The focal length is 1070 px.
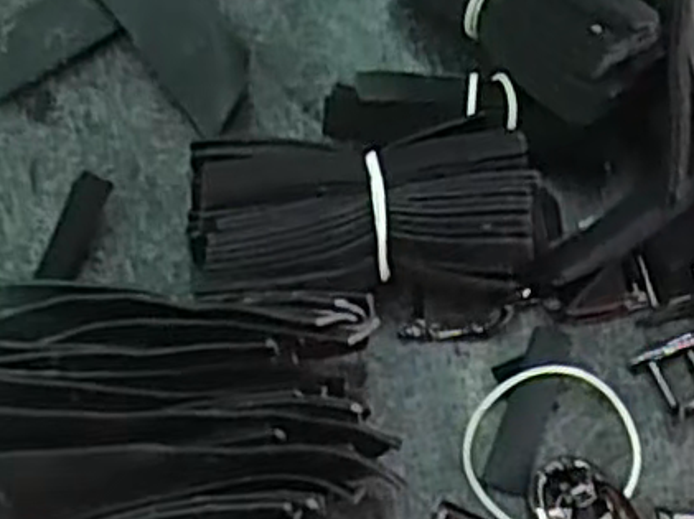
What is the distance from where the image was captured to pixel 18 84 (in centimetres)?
33.3

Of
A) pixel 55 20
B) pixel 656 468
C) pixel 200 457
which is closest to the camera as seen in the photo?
pixel 200 457

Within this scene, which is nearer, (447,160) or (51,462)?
(51,462)

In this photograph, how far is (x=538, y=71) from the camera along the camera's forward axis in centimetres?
30.2

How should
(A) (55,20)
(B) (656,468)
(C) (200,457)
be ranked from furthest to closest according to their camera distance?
1. (A) (55,20)
2. (B) (656,468)
3. (C) (200,457)

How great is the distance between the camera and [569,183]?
311 mm

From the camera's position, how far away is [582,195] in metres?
0.31

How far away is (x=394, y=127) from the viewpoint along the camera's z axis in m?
0.31

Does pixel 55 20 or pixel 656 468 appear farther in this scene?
pixel 55 20

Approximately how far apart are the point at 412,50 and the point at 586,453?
5.36 inches

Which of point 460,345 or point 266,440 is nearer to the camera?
point 266,440

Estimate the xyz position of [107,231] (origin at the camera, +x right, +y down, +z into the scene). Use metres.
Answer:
(-0.070, -0.008, 0.314)

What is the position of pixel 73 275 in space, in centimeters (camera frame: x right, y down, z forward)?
(-7.8, 0.5, 30.8)

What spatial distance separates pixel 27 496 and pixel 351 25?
0.17 m

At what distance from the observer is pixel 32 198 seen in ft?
1.05

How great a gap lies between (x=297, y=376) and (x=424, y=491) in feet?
0.16

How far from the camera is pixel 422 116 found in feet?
1.01

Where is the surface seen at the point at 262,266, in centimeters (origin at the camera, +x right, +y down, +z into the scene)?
(-2.2, 0.2, 27.5)

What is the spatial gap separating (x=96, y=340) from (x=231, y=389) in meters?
0.04

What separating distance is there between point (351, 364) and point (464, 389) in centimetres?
3.2

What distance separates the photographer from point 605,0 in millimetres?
282

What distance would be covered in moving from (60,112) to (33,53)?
0.070 ft

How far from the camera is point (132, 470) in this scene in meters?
0.25
